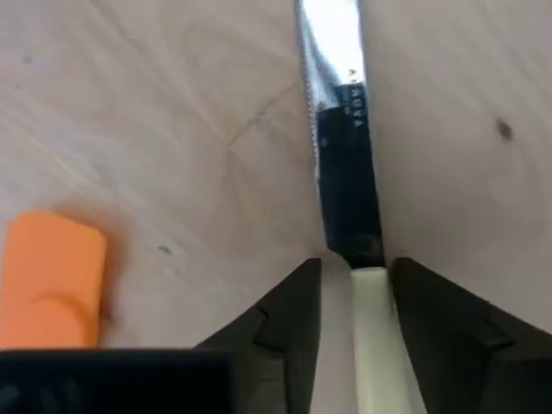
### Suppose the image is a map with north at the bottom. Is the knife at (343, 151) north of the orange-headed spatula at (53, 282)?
no

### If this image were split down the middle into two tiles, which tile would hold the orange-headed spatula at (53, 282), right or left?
left

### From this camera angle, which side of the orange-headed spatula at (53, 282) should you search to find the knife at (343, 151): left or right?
right

